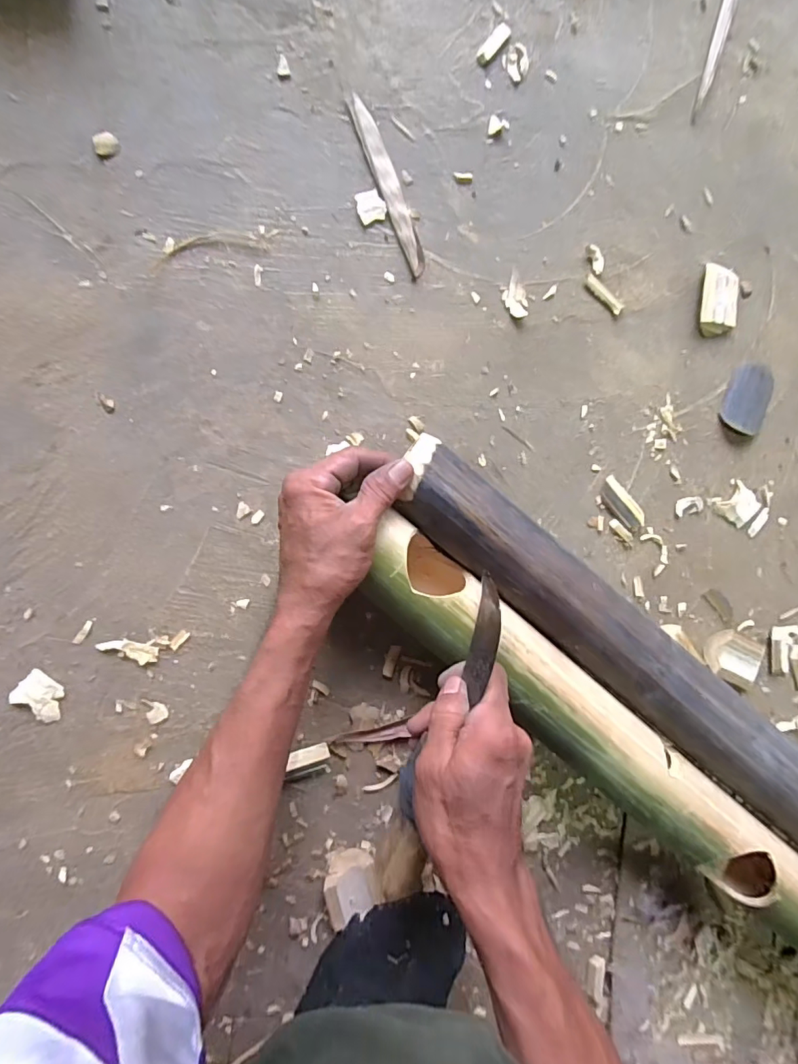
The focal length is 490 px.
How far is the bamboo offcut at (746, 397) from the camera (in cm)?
48.0
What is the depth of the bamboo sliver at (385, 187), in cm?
42.2
